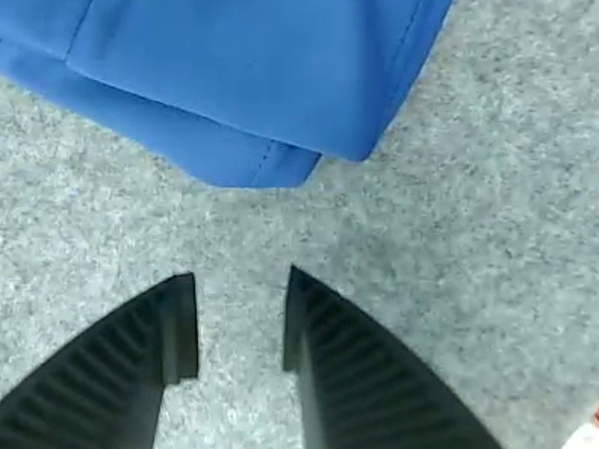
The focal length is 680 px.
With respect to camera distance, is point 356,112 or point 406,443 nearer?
point 406,443

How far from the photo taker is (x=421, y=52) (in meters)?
0.192

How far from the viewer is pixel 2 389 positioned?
0.230 m

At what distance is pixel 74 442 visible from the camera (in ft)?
0.291

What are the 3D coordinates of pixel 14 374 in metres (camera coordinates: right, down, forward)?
(-0.096, 0.051, 0.228)

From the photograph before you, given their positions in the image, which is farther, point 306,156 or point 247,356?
point 247,356

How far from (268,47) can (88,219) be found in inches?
3.04

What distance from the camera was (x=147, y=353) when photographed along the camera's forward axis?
10.9cm

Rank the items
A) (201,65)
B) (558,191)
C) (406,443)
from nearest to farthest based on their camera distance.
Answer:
1. (406,443)
2. (201,65)
3. (558,191)

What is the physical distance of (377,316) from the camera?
0.221 metres

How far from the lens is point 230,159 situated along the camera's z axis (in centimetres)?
19.8

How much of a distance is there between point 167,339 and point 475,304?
0.413ft

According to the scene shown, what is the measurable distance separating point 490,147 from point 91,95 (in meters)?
0.117

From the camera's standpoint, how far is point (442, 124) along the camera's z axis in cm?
20.2

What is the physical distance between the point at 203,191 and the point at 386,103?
60mm

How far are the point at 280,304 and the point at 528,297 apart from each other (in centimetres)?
7.5

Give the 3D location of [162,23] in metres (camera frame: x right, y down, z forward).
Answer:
(-0.037, -0.055, 0.180)

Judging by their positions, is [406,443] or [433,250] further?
[433,250]

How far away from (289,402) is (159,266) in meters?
0.063

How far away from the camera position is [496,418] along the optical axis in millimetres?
228

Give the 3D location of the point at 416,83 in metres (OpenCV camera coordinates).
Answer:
(0.033, -0.040, 0.197)

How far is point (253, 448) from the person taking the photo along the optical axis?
0.780ft

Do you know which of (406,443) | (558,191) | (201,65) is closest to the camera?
(406,443)
